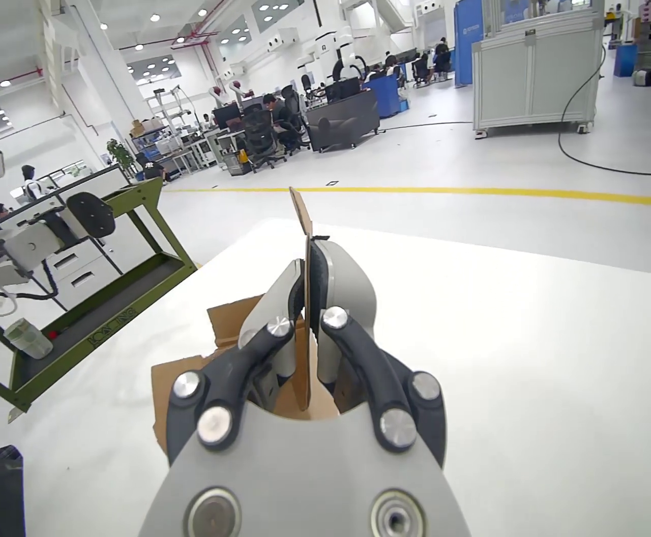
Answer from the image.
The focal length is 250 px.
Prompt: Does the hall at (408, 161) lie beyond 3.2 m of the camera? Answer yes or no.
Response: no

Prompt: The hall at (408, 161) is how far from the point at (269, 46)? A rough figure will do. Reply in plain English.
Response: Taking depth into account, the point at (269, 46) and the hall at (408, 161) are 5.5 m apart.

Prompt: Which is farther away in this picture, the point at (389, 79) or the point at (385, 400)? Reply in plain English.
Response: Of the point at (389, 79) and the point at (385, 400), the one sitting further away is the point at (389, 79).

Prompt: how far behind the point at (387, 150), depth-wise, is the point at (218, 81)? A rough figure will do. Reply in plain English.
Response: The depth of the point at (218, 81) minus the depth of the point at (387, 150) comes out to 2.9 m.

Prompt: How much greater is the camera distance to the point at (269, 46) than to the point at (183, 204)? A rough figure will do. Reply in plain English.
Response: The offset in depth of the point at (269, 46) relative to the point at (183, 204) is 1.5 m.

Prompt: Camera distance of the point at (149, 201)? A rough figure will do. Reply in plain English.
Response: The point at (149, 201) has a depth from the camera of 0.8 m.

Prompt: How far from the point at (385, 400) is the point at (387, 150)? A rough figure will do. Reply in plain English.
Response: Going straight from the point at (387, 150) to the point at (385, 400) covers 3.4 m.

